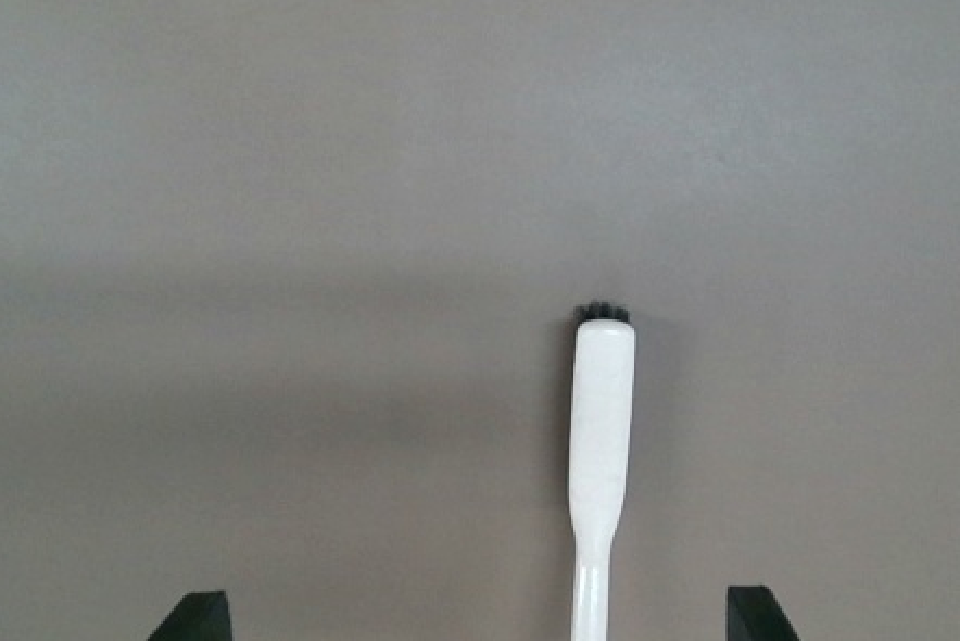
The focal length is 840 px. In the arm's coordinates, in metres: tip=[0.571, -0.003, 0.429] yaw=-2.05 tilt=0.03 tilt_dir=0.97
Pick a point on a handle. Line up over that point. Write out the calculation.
Handle: at (589, 576)
Where the gripper would land: (530, 313)
Offset right in the picture ≈ 0.038 m
Offset up in the picture ≈ -0.169 m
Picture right, in the arm's axes = (cos(yaw), sin(yaw)) = (cos(-2.05), sin(-2.05)) = (-0.461, -0.887)
Picture up, in the arm's axes = (-sin(yaw), cos(yaw)) = (0.887, -0.461)
Move = offset right × picture right + offset up × picture up = 0.038 × (-0.461, -0.887) + (-0.169) × (0.887, -0.461) = (-0.167, 0.044) m
Target = tip + move = (0.571, -0.003) + (-0.167, 0.044) = (0.404, 0.041) m
Distance to move = √((-0.167)² + 0.044²) = 0.173 m
Lined up to begin with (within 0.02 m)? 0.173 ≥ 0.02, so no
